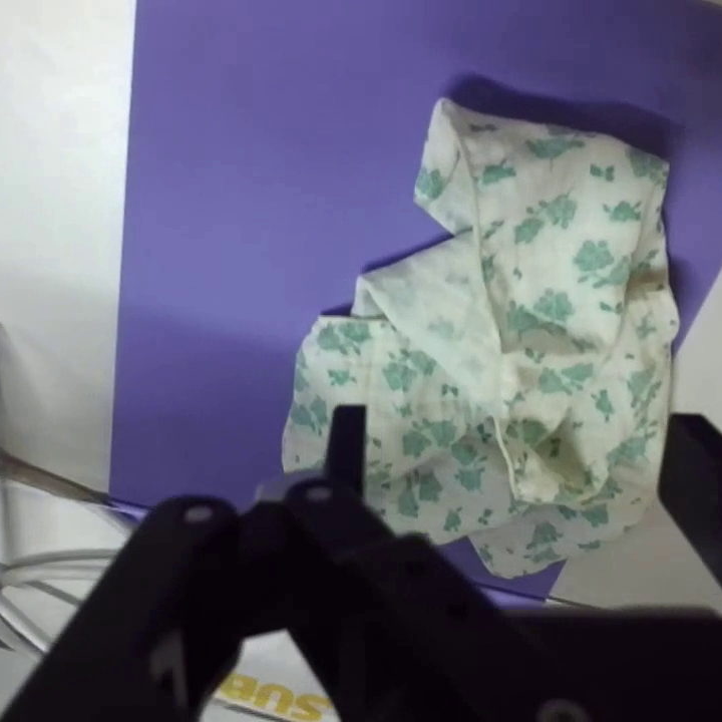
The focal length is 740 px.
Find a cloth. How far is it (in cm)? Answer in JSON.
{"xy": [562, 292], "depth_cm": 31.3}
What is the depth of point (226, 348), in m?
0.357
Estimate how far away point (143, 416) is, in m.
0.383
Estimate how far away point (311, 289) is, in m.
0.337
